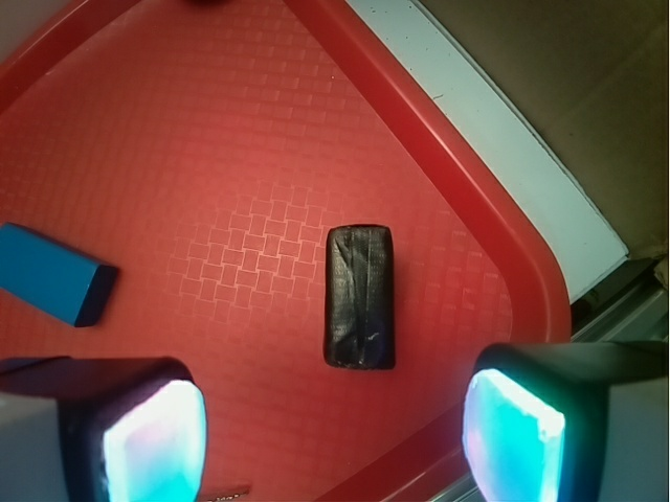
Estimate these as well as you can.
Find the distance between the tray floor at (x=208, y=158) and the camera.
16.7 centimetres
Could you work out the distance between the tray floor at (x=208, y=158) and the surface at (x=450, y=236)?
12.1 centimetres
Tell me how far into the scene the surface at (x=574, y=190) sits, measured from the camera.
15.4 centimetres
